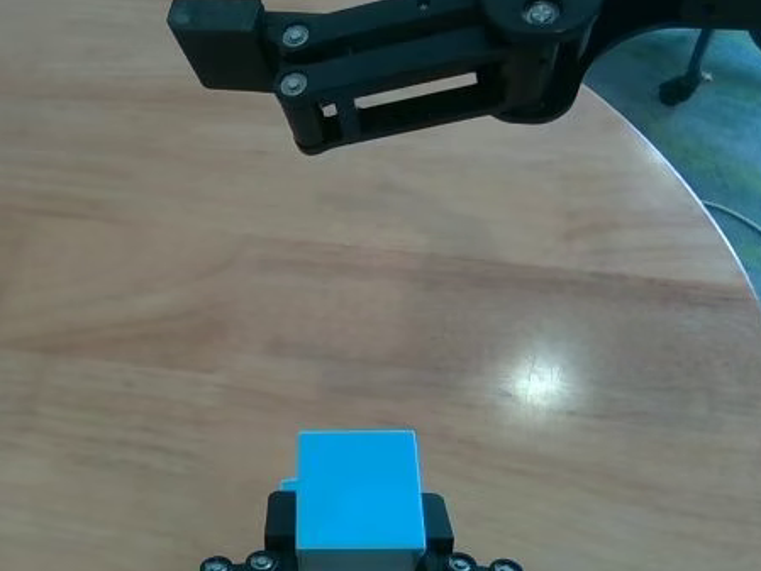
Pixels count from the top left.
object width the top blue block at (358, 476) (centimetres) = 2.9
